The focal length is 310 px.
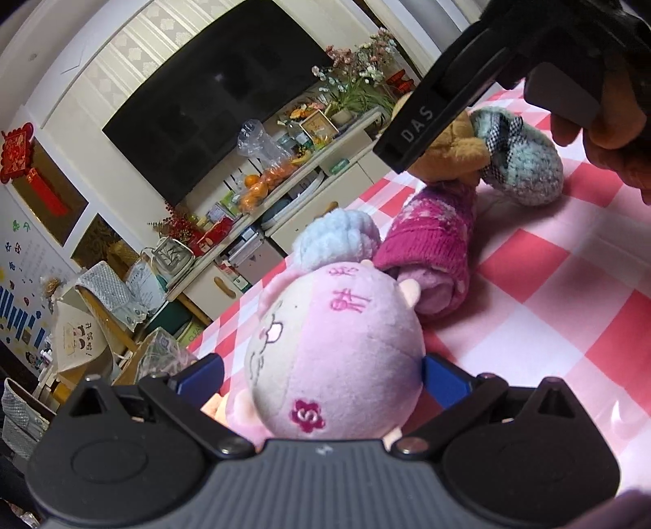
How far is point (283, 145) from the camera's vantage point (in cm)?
133.5

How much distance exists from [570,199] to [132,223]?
177.0 cm

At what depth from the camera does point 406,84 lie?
1.27m

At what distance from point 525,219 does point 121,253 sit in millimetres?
1828

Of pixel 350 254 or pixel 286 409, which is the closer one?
pixel 286 409

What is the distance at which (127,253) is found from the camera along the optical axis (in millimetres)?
1469

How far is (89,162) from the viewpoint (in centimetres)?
120.4

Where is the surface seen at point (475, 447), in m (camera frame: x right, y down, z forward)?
(0.032, 0.035, 0.052)

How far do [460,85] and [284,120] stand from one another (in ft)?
4.75

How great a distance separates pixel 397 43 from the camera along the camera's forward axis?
3.598ft

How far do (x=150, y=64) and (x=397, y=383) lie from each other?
5.801ft

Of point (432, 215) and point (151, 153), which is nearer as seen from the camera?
point (432, 215)

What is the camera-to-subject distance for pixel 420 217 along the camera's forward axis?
0.19 meters

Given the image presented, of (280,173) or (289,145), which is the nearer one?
(280,173)

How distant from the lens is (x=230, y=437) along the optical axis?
61 millimetres

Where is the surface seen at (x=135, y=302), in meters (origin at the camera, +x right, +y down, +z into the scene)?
(-1.007, 0.106, 1.405)

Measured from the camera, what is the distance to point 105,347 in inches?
46.46
